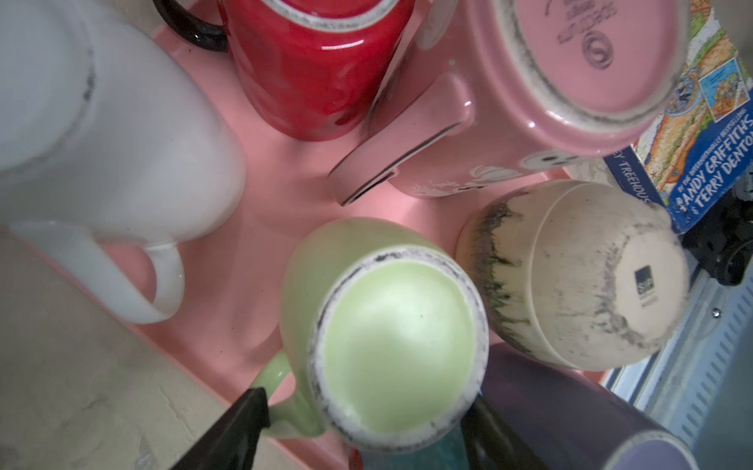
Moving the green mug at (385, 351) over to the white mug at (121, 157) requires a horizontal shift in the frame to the left.
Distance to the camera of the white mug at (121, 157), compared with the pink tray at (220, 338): closer.
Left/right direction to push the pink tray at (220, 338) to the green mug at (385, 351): right.
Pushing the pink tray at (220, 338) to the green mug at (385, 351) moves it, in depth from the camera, closer
